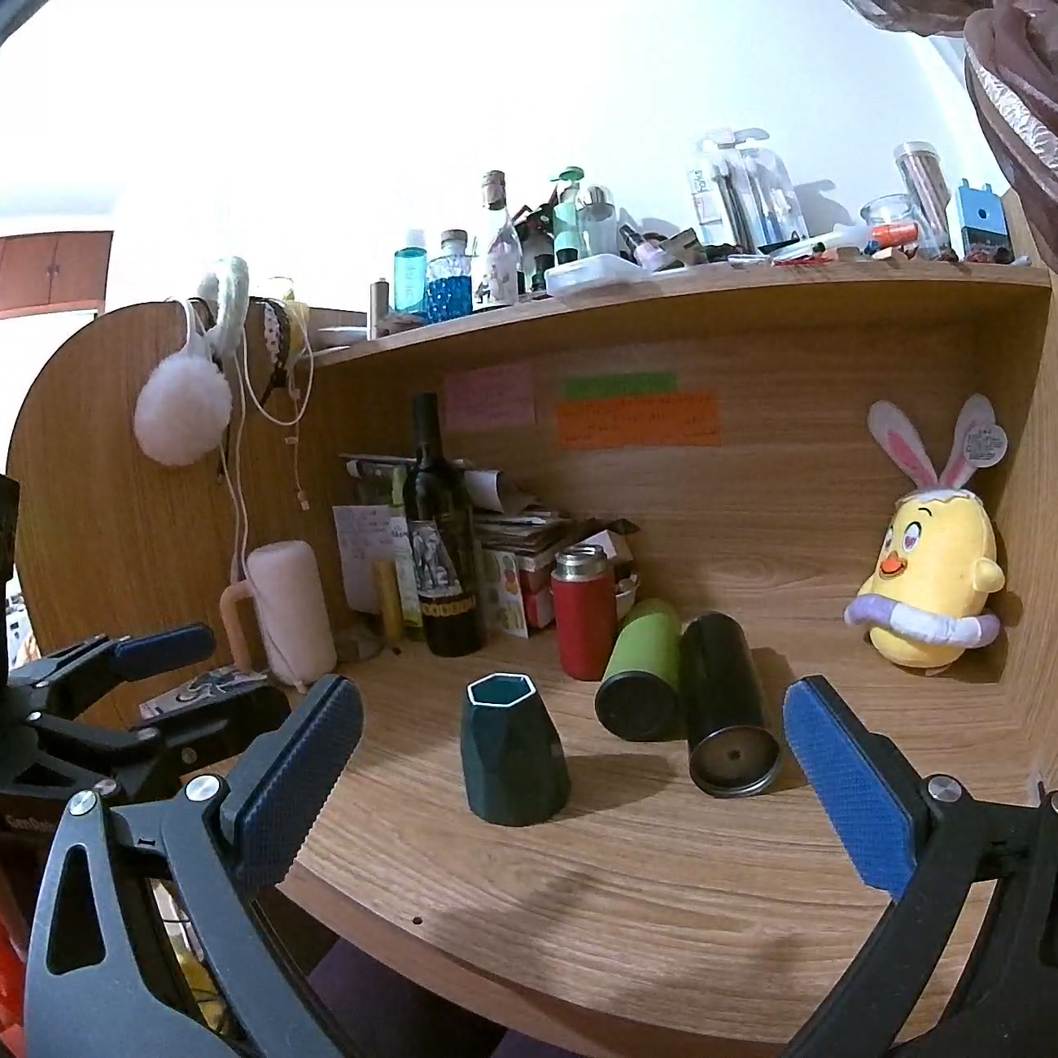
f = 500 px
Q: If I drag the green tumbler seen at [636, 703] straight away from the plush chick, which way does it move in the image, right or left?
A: left
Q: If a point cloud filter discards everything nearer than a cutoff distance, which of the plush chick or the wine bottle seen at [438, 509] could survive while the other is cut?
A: the wine bottle
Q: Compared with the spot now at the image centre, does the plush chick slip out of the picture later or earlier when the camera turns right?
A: later
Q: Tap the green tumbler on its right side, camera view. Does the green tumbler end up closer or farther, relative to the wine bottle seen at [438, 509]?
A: closer
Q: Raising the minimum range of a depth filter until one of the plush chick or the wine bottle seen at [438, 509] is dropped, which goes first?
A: the plush chick
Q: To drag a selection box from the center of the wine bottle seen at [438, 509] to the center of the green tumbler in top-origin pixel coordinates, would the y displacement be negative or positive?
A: positive
